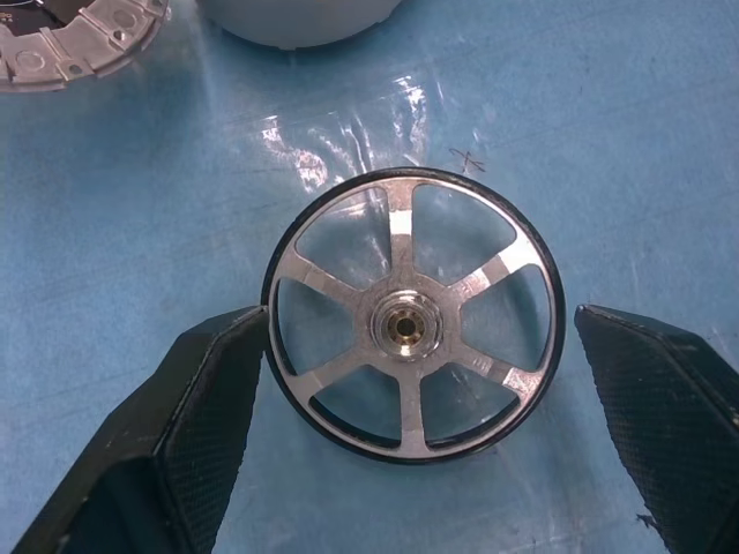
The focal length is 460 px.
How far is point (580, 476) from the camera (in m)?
0.13
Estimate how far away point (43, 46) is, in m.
0.11
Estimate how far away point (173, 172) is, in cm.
15.3
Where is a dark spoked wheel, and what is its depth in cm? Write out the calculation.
Position in the image: (407, 320)
Edges: (413, 169), (413, 462)
Size in pixels = 462 - 169 = 293 px
Actual size ≈ 7.7 cm
Distance = focal length * actual size / size in pixels = 460 * 7.7 / 293 = 12.1 cm
